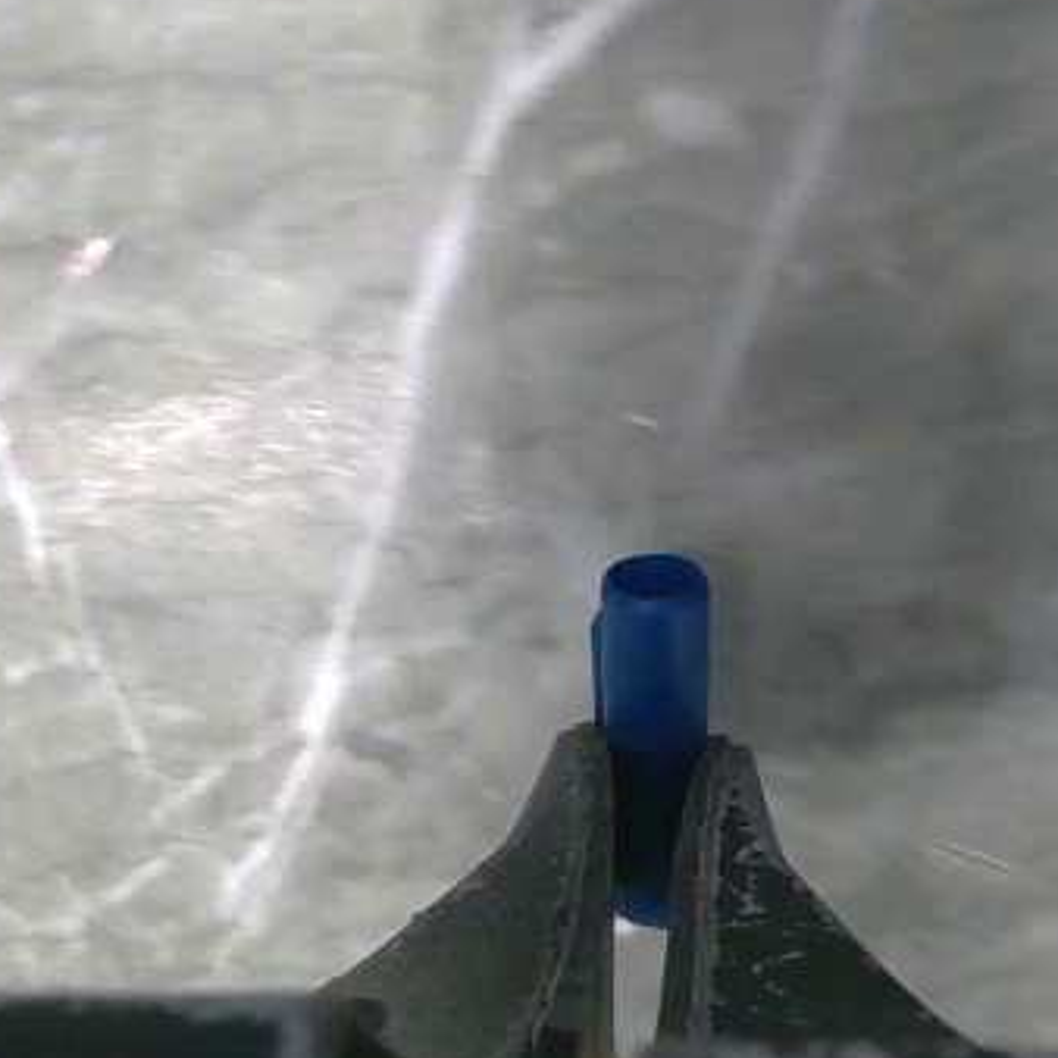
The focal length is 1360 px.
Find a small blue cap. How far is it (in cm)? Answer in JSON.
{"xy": [652, 649], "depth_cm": 13.4}
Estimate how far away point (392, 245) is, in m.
0.13
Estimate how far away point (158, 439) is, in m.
0.14
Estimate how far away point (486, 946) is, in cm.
8.8
